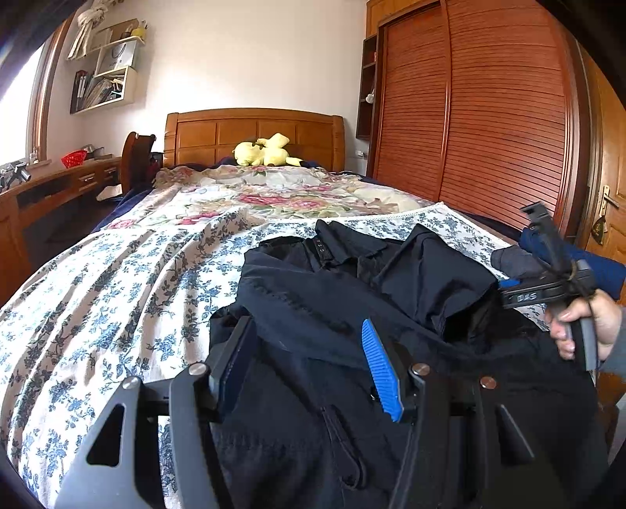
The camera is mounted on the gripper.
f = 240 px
[INFO] depth reading for the slatted wardrobe located at column 489, row 118: 703 millimeters
[INFO] the yellow plush toy located at column 266, row 151 distance from lens: 1546 millimeters
[INFO] camera depth of point column 216, row 83: 1404 millimeters
[INFO] viewer distance to the wooden headboard located at column 254, row 133: 1612 millimeters
[INFO] deeper of the large dark navy jacket located at column 333, row 305 and point column 366, row 199: Point column 366, row 199
[INFO] depth of the blue-flowered bedspread located at column 117, row 282: 330 millimeters
[INFO] greater camera distance (point column 342, row 55, point column 259, row 289): Point column 342, row 55
